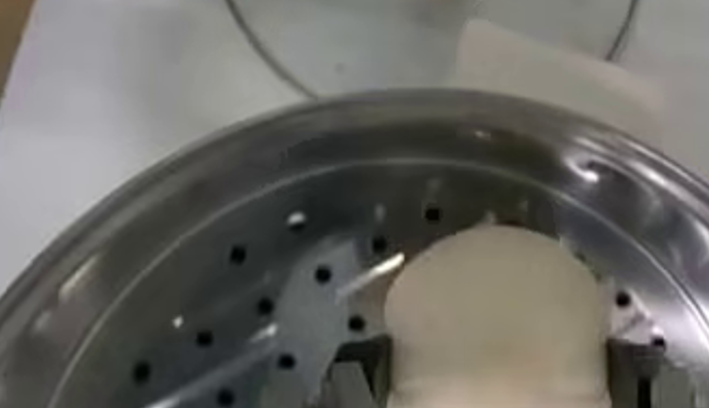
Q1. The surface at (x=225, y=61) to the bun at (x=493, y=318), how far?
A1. It's about 28.2 centimeters.

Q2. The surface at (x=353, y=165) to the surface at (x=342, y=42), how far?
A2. It's about 20.9 centimeters.

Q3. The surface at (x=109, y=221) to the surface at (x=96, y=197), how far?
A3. It's about 18.3 centimeters.

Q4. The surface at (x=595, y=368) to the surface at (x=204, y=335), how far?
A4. It's about 14.0 centimeters.

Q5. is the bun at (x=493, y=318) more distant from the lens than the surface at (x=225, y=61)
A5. no

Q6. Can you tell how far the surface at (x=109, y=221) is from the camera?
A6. 25.7 centimeters from the camera.

